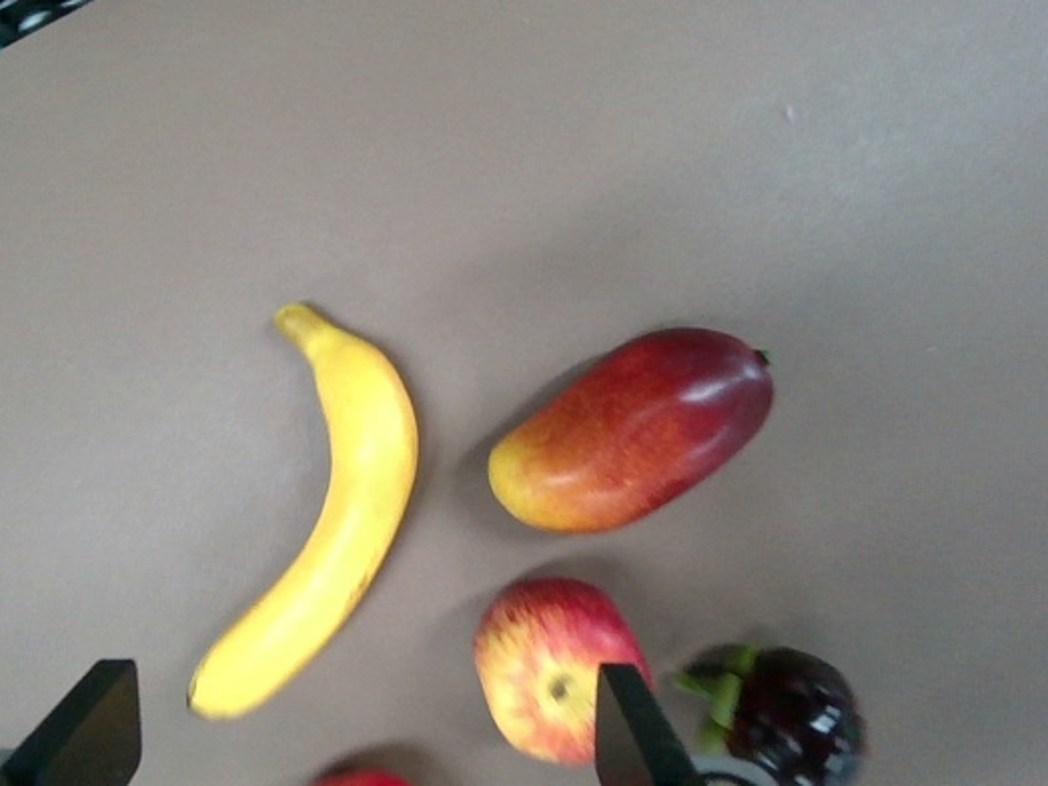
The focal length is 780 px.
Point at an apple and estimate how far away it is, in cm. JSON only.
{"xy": [554, 666], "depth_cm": 30.3}
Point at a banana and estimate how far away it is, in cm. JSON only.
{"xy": [329, 514], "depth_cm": 33.8}
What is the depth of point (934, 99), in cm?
33.9
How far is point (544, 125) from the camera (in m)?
0.349
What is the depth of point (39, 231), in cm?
36.6
